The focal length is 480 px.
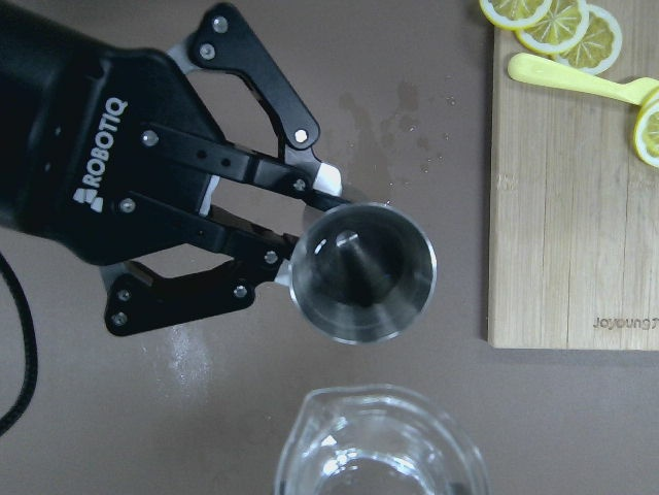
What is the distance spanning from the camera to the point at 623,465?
1.417 ft

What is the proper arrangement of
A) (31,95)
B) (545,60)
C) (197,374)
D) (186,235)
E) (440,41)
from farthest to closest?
(197,374)
(440,41)
(545,60)
(186,235)
(31,95)

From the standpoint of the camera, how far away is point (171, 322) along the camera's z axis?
19.7 centimetres

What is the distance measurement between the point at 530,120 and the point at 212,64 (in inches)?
12.32

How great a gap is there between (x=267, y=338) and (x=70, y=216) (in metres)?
0.289

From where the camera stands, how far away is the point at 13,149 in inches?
6.12

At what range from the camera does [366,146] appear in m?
0.427

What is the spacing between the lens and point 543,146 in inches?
15.82

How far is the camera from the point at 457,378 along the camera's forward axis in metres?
0.436

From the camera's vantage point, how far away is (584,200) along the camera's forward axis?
0.402m

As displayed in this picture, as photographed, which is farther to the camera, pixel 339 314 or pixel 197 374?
pixel 197 374

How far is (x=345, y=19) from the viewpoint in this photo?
0.421m

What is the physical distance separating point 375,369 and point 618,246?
23.5cm

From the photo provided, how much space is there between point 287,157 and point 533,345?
319 millimetres

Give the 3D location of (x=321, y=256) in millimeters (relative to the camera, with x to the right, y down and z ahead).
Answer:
(-4, 4, 184)

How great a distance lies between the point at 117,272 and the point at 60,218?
3.0 cm

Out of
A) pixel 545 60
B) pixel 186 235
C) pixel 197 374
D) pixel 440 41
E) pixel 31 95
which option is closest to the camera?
pixel 31 95

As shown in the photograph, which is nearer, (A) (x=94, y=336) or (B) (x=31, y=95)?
(B) (x=31, y=95)

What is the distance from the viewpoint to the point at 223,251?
0.628ft

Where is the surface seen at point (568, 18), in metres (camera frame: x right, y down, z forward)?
(0.193, -0.184, 0.384)

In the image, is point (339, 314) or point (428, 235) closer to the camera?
point (339, 314)

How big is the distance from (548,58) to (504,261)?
6.79 inches

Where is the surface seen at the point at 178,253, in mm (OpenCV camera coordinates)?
(-142, 7, 445)
